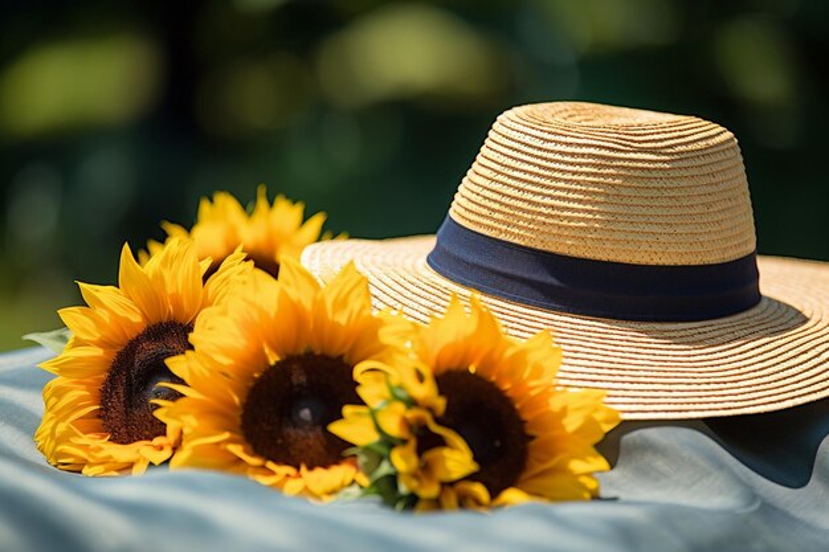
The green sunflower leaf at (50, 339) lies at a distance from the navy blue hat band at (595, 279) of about 301 mm.
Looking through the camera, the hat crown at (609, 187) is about 1170 mm away.
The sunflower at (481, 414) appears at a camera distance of 1014 mm.
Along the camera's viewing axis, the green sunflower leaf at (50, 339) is 1163 mm out.
